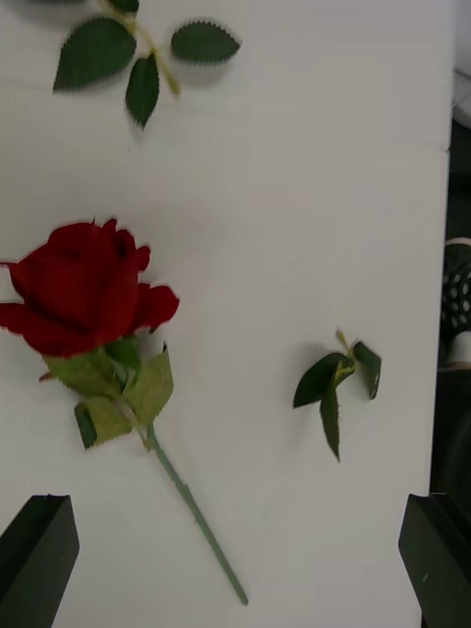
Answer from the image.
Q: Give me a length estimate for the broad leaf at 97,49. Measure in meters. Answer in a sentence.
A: Tip to tip, the broad leaf at 97,49 measures about 0.049 meters.
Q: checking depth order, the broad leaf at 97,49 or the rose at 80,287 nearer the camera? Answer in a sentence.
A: Weighing the broad leaf at 97,49 against the rose at 80,287 for camera distance, the nearer is the rose.
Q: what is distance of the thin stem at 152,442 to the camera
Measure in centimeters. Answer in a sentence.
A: Relative to the camera, the thin stem at 152,442 sits at a depth of 26.9 centimeters.
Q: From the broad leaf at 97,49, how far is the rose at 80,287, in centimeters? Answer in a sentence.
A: The broad leaf at 97,49 and the rose at 80,287 are 15.4 centimeters apart.
